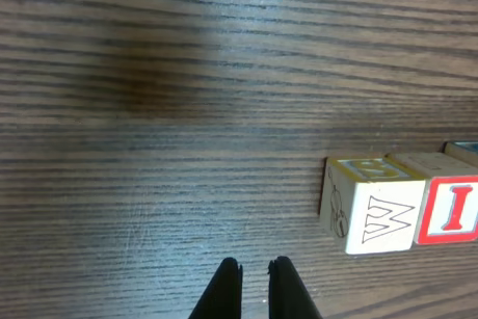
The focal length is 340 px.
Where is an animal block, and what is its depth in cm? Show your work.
Location: (372, 190)
Edge pixels: (321, 200), (418, 211)
Span in pixels = sqrt((418 - 321)^2 + (211 - 200)^2) = 98 px
Actual span ≈ 3.9 cm
Distance from the camera = focal length * actual span / span in pixels = 340 * 3.9 / 98 = 13.5 cm
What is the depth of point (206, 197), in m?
0.144
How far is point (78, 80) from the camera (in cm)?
12.0
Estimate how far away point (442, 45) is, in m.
0.142
